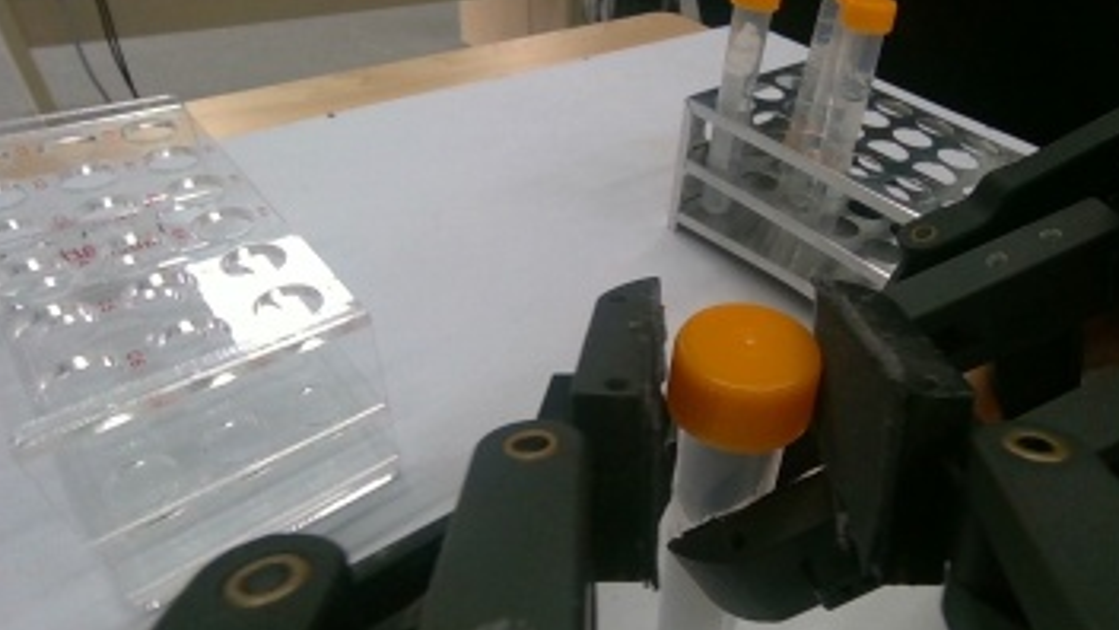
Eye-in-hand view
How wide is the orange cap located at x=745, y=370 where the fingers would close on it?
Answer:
Approx. 0.019 metres.
